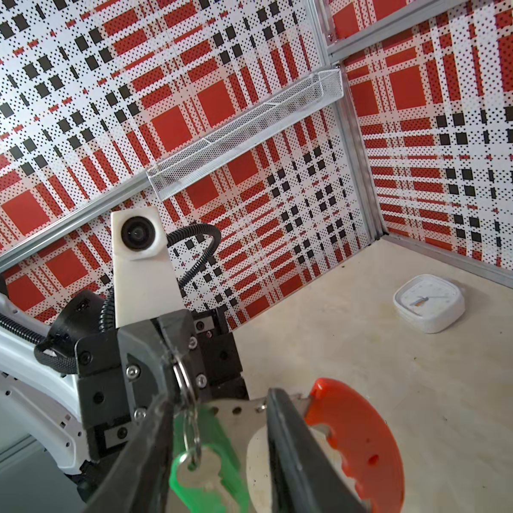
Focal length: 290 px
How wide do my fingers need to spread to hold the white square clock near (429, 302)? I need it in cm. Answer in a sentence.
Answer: The width of the white square clock near (429, 302) is 9.9 centimeters.
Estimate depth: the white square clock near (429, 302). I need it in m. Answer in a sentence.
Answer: Seen from the camera, the white square clock near (429, 302) lies at a depth of 0.515 meters.
